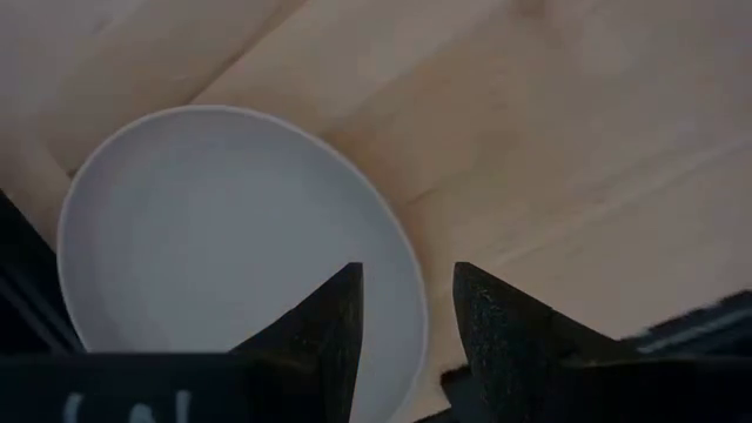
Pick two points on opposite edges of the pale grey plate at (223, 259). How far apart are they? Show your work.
Real size: about 18.7 cm
Opposite edges: (65, 202), (425, 300)
Size in pixels = sqrt((425 - 65)^2 + (300 - 202)^2) = 373 px
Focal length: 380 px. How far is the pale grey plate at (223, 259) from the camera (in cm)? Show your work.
Depth = focal length * real size / size in pixels = 380 * 18.7 / 373 = 19.1 cm
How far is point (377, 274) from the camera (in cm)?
19.3
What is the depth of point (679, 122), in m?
0.154
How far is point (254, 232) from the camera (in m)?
0.198
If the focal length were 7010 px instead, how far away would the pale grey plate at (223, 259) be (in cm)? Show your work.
Depth = focal length * real size / size in pixels = 7010 * 18.7 / 373 = 351.4 cm
